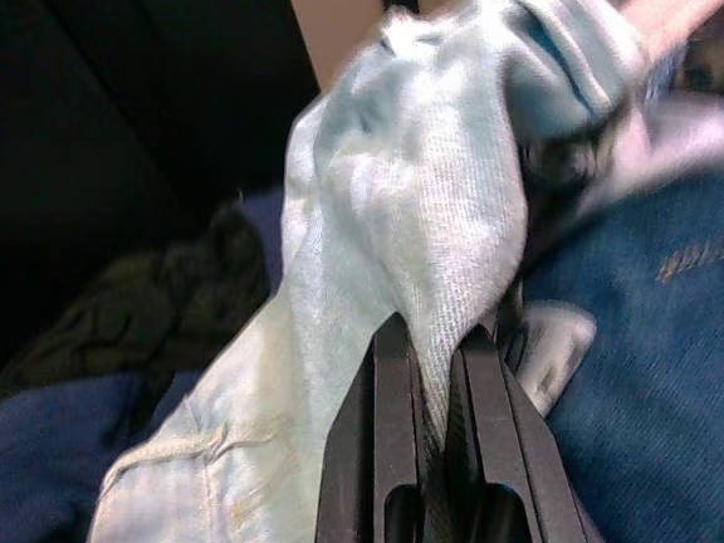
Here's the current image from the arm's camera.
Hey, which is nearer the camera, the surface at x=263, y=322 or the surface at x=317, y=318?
surface at x=317, y=318
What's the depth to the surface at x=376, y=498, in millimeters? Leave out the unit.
65
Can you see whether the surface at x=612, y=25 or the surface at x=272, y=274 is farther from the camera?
surface at x=272, y=274
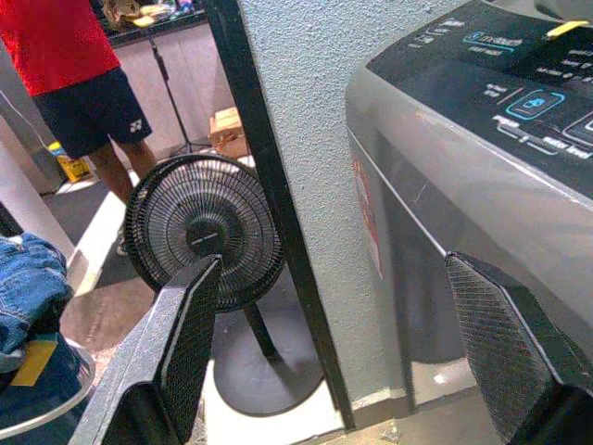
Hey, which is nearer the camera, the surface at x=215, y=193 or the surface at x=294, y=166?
surface at x=294, y=166
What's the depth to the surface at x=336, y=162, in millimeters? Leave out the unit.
521
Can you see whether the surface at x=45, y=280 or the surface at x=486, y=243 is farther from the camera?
surface at x=45, y=280
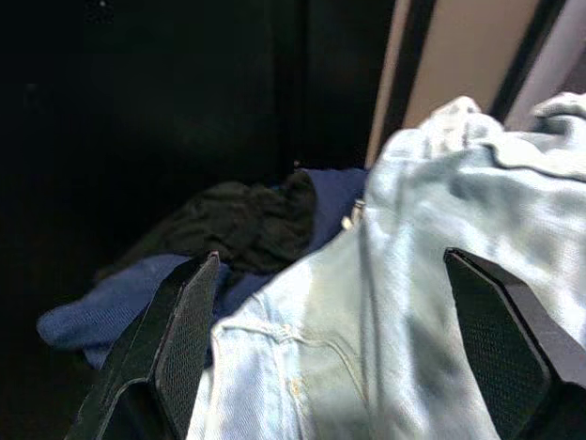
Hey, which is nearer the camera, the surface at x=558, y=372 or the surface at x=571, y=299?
surface at x=558, y=372
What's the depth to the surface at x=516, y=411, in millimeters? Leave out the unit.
76
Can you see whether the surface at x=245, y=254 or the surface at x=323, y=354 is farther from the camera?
surface at x=245, y=254
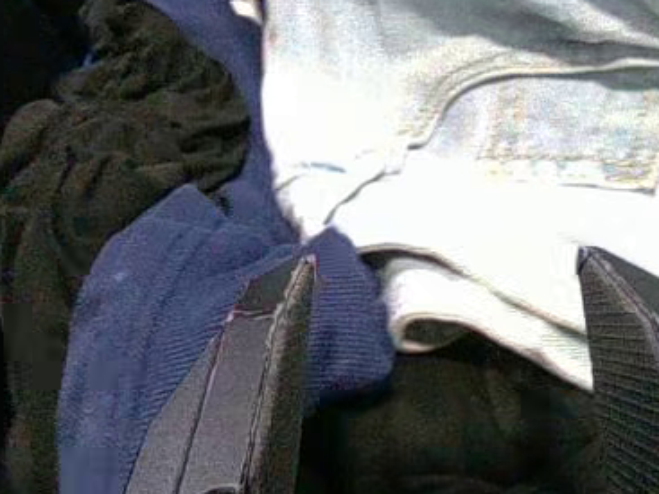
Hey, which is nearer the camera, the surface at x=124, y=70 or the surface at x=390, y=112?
surface at x=390, y=112
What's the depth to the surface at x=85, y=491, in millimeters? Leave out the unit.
164
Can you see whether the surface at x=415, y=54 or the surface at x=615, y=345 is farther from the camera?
surface at x=415, y=54
